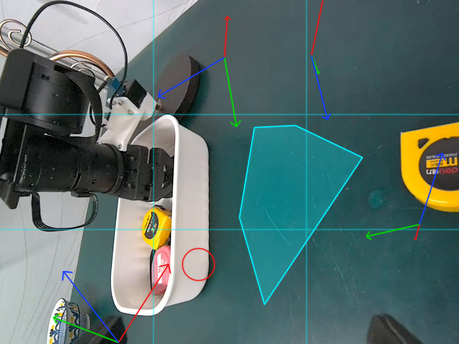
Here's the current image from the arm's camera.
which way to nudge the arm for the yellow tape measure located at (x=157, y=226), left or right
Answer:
The answer is left.
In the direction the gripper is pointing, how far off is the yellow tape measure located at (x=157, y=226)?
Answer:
Approx. 27.4 centimeters.
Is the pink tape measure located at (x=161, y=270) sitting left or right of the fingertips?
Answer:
The pink tape measure located at (x=161, y=270)? left.
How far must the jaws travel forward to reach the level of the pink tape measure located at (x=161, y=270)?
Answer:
About 22.5 centimeters along the axis.
